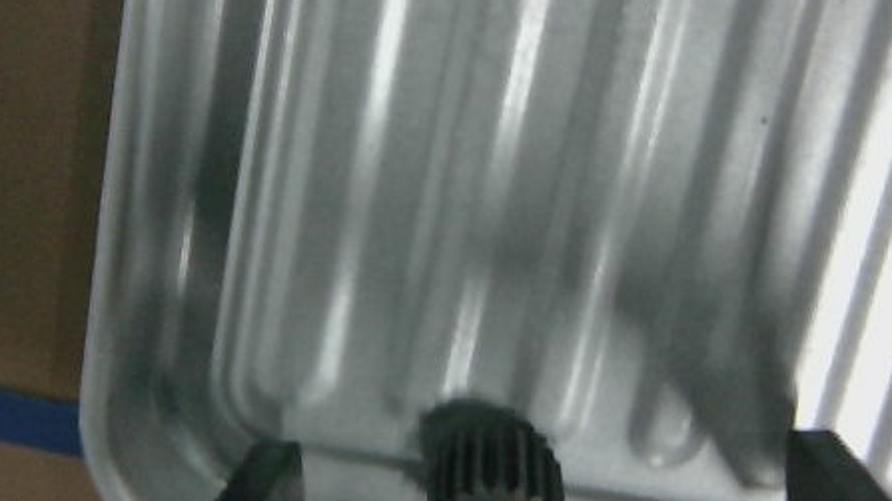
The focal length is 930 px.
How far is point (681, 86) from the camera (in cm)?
13.9
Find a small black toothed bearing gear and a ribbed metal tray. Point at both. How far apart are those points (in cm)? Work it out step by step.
Small black toothed bearing gear: at (495, 490), depth: about 13.9 cm
Ribbed metal tray: at (615, 32), depth: about 13.7 cm
Difference across the image: about 7.1 cm
Depth difference = 13.9 - 13.7 = 0.2 cm
Straight-line distance = sqrt(difference across the image^2 + depth difference^2) = sqrt(7.1^2 + 0.2^2) = 7.1 cm
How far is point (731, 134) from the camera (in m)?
0.141
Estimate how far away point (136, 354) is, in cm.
14.2
